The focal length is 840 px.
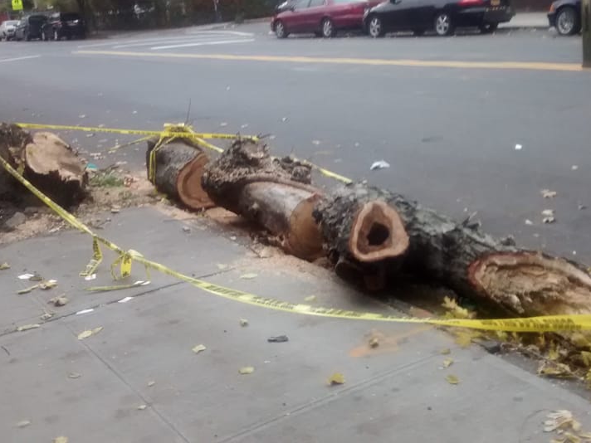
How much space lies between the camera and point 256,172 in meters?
6.97

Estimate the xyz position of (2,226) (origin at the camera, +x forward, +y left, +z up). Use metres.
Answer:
(7.73, 2.65, -0.04)

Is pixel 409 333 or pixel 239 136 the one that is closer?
pixel 409 333

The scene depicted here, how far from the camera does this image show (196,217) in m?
7.70

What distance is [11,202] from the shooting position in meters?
8.15

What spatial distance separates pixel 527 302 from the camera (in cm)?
451

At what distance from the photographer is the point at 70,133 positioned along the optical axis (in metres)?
13.9

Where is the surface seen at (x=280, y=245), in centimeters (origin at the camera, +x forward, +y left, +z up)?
(645, 12, -19)

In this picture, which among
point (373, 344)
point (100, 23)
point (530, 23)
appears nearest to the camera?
point (373, 344)

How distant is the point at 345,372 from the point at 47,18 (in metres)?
50.6

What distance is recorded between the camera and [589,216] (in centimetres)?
670

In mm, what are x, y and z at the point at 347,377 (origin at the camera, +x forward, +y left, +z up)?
(4242, -262, -791)

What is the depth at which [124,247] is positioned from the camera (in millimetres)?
6852

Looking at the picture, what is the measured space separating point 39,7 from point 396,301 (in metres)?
68.2

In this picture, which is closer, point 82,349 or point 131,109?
point 82,349

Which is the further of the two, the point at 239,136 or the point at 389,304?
the point at 239,136

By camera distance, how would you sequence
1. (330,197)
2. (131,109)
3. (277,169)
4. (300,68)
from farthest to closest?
1. (300,68)
2. (131,109)
3. (277,169)
4. (330,197)

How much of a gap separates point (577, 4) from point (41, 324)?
59.4ft

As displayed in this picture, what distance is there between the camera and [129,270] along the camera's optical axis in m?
6.12

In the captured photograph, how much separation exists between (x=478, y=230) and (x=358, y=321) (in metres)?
0.93

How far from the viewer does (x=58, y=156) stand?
8.36 m

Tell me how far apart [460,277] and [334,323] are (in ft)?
2.57

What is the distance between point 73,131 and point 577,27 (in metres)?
12.8
